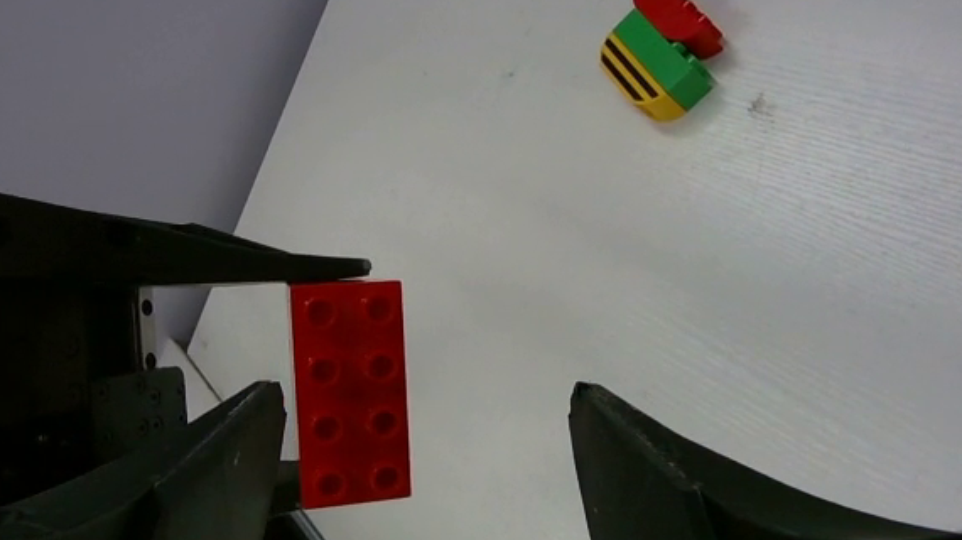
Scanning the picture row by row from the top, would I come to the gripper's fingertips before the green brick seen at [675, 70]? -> No.
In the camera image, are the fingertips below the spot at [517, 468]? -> No.
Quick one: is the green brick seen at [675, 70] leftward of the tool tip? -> no
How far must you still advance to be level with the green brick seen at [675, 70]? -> I'd say 274 mm.
